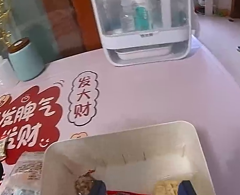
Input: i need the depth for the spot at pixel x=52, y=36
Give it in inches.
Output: 28.8
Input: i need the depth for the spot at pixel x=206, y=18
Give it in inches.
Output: 104.4
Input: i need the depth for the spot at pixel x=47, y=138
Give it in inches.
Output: 17.5
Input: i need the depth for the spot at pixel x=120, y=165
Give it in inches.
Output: 13.8
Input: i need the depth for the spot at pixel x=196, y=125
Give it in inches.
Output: 15.2
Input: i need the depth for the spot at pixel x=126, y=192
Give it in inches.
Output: 11.5
